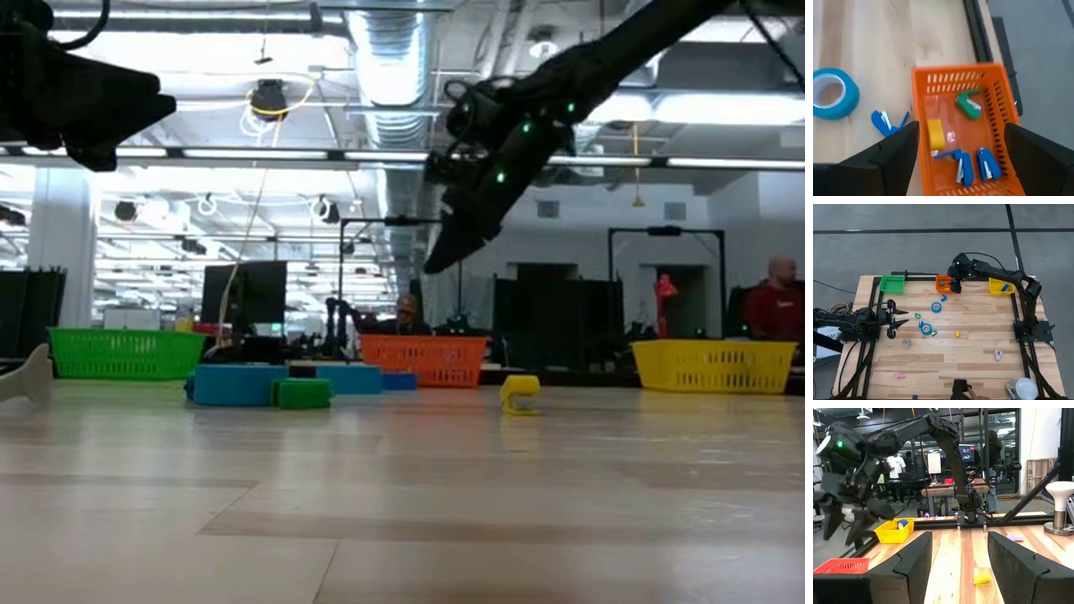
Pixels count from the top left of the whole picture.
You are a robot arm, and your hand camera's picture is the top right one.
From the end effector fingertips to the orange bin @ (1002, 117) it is 125 mm.
